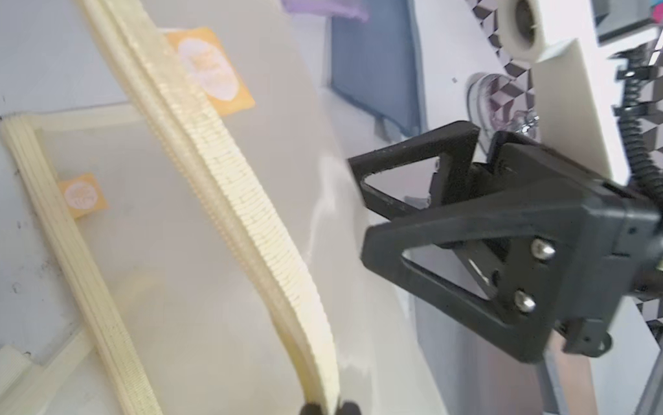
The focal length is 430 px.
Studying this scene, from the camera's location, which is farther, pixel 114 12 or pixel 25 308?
pixel 25 308

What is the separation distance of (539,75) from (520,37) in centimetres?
2.1

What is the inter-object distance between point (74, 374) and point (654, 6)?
0.297 m

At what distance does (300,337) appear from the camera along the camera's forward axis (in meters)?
0.086

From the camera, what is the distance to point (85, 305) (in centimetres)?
21.7

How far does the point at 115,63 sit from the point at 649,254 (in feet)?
0.709

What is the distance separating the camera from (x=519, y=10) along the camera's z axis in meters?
0.187

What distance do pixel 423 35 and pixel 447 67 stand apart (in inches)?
1.89

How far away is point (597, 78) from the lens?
18.3cm

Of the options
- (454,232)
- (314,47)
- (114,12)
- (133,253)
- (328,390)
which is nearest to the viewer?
(114,12)

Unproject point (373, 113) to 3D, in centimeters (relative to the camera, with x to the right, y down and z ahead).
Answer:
(3.9, -8.5, 41.7)

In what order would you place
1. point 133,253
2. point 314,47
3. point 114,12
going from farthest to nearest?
point 314,47 → point 133,253 → point 114,12

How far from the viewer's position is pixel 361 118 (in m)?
0.410

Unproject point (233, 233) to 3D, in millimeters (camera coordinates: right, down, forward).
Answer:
(-18, 4, 79)

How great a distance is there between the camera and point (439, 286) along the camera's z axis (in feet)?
0.568

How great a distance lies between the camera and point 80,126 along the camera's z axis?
0.796 ft

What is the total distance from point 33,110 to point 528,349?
0.878 ft

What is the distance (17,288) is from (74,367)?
45mm

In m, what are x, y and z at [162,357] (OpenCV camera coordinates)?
(-0.091, 0.075, 0.234)

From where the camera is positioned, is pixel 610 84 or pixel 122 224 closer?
pixel 610 84

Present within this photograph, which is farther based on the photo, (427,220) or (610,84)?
(610,84)

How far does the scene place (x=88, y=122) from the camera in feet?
0.810

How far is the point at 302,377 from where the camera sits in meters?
0.090
